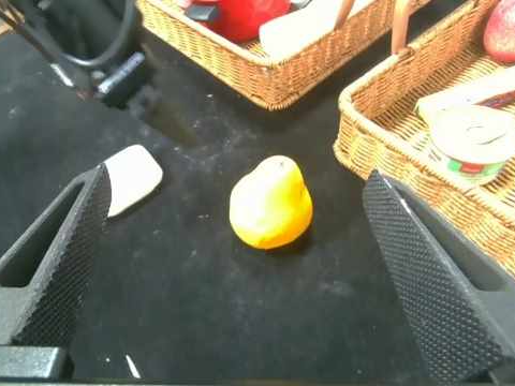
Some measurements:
The picture puts the pear seen at (270,202) at a depth of twenty-eight centimetres.
The span of the pear seen at (270,202) from edge to edge is seven centimetres.
